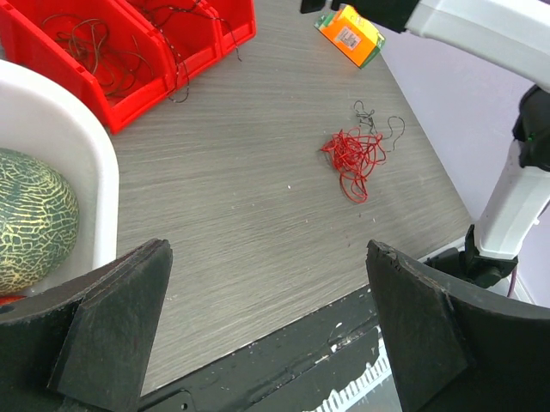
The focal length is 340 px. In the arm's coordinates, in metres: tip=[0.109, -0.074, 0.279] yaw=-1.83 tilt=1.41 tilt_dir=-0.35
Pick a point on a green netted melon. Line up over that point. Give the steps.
Green netted melon: at (39, 205)
Where the gripper would land: (143, 333)
Gap right in the picture ≈ -0.110 m
Gap up in the picture ≈ 0.067 m
Picture right, in the arm's axes = (cos(yaw), sin(yaw)) = (cos(-1.83), sin(-1.83)) = (-0.256, -0.967)
Picture up, in the arm's axes = (-sin(yaw), cos(yaw)) = (0.967, -0.256)
Move = gap right × picture right + gap up × picture up = -0.110 × (-0.256, -0.967) + 0.067 × (0.967, -0.256) = (0.093, 0.089) m
New position = tip + move = (0.109, -0.074) + (0.093, 0.089) = (0.202, 0.015) m
Distance to move = √(0.093² + 0.089²) = 0.129 m
Already lined up (within 0.02 m)? 0.129 ≥ 0.02, so no
